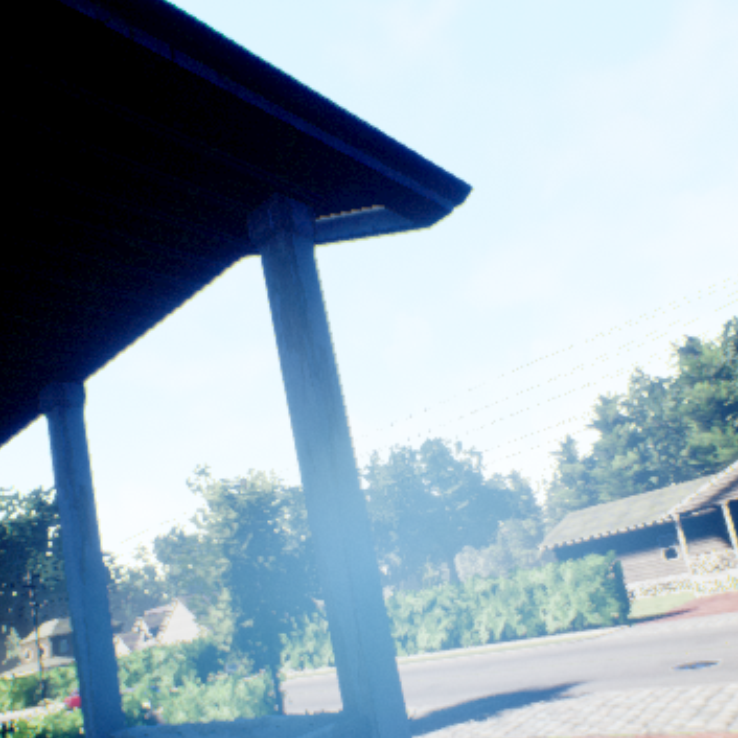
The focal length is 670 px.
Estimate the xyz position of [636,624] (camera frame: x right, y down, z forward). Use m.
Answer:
(11.22, 10.62, 26.08)

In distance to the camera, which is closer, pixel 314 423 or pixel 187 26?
pixel 187 26

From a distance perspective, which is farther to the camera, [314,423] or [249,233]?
[249,233]

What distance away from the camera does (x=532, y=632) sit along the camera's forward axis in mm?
28285

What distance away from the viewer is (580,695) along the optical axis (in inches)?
556

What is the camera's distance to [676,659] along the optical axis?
52.8 ft

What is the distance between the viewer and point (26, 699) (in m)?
64.5

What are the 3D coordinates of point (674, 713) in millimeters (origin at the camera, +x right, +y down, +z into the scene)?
(5429, 6091, 10757)

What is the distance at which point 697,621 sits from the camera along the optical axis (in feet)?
72.5

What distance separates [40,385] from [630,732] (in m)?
10.5

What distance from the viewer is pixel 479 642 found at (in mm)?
30518

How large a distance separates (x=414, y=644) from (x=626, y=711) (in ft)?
76.1

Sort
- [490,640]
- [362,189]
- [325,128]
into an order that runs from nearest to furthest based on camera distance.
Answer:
1. [325,128]
2. [362,189]
3. [490,640]

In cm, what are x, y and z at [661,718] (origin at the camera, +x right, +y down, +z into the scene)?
(517, 613, 1069)

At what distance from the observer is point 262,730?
10.2 feet

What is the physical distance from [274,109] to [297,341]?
0.95 metres

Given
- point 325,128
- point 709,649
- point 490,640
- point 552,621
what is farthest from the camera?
point 490,640

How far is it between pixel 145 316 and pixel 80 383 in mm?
1119

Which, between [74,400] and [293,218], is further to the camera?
[74,400]

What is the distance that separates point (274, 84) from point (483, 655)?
1067 inches

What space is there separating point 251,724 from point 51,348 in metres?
2.66

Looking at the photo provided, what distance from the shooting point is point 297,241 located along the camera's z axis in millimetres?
3397

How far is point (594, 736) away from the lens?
34.6ft
